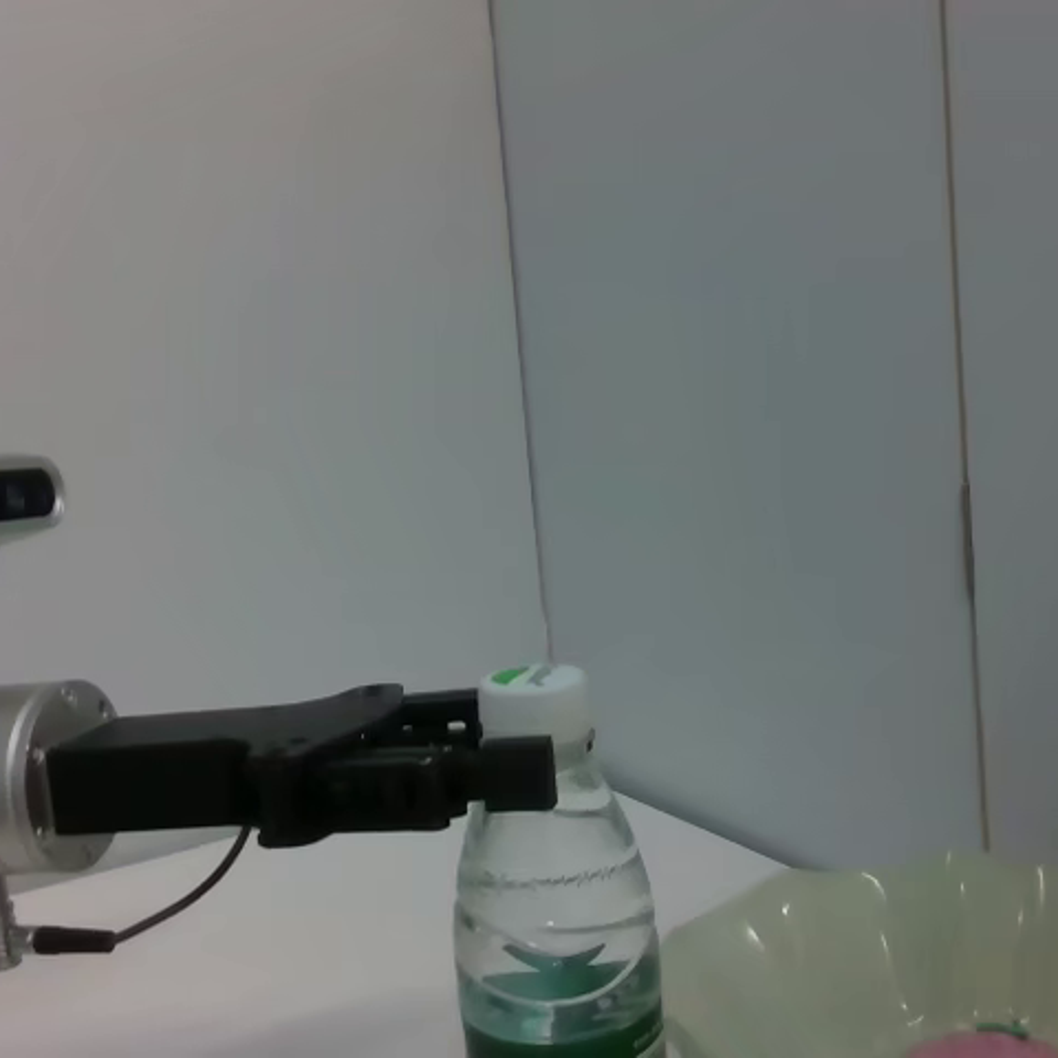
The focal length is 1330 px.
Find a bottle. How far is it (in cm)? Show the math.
Position in the image: (549, 904)
Endpoints: (458, 869), (643, 858)
Span in the image = sqrt((643 - 458)**2 + (869 - 858)**2) = 185 px
Physical span ~ 5.4 cm
Depth = focal length * physical span / span in the image = 1330 * 5.4 / 185 = 38.8 cm
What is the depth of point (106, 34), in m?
0.743
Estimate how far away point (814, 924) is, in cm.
52.3
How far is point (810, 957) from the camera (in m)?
0.516
